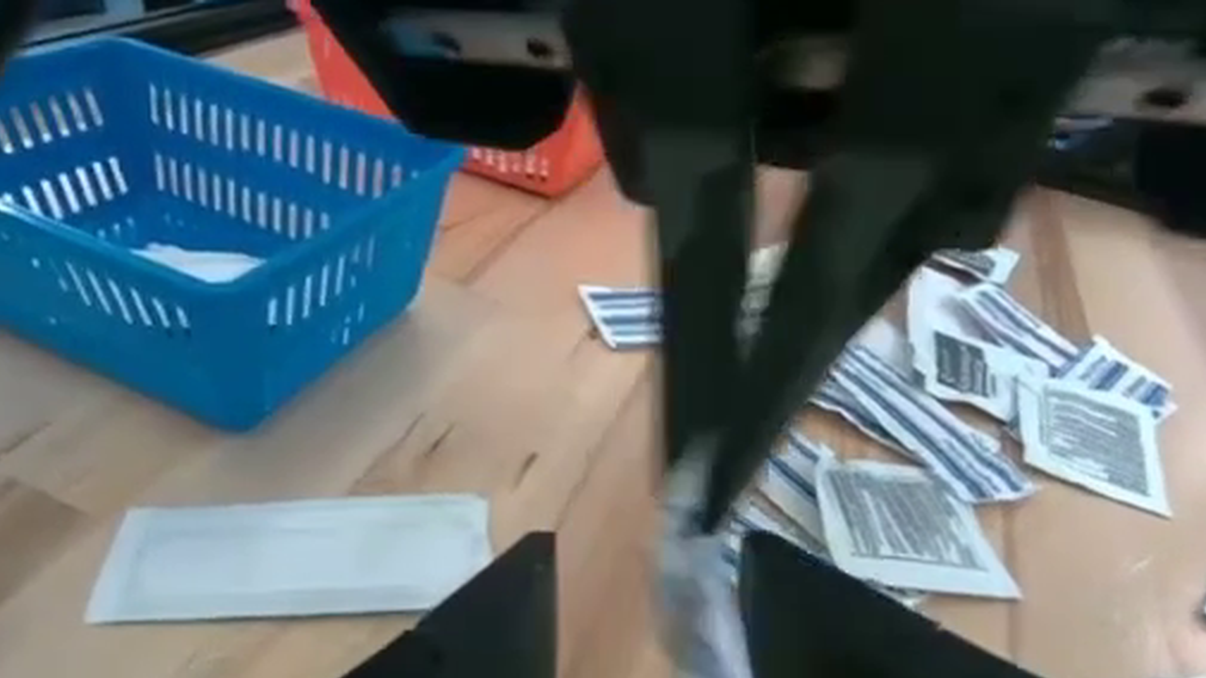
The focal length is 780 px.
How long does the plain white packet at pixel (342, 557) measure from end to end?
9.1 centimetres

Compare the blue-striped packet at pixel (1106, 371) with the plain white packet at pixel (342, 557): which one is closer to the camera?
the plain white packet

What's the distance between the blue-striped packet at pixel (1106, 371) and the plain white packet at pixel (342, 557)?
29.8 centimetres

